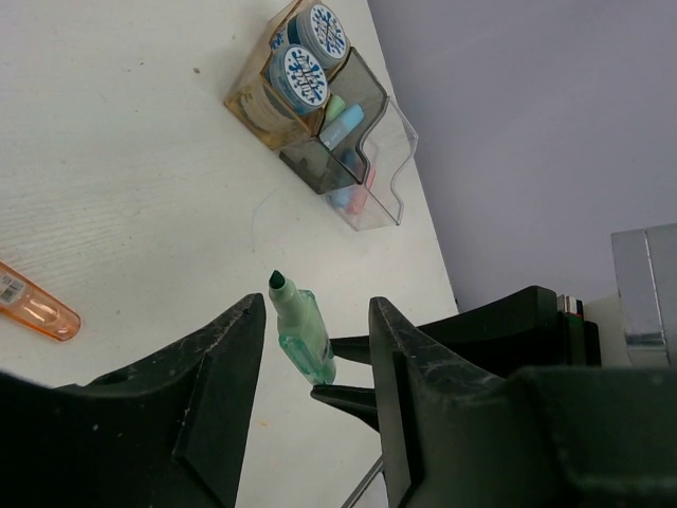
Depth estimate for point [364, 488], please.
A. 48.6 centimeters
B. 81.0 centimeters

A

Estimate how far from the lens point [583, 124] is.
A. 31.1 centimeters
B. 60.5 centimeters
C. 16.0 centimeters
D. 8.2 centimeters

B

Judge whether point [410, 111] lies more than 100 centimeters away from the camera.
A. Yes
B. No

B

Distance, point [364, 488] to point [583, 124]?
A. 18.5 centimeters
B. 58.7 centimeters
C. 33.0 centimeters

B

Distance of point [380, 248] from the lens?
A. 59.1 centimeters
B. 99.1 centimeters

A

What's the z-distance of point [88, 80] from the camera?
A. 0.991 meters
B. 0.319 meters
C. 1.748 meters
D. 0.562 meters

B

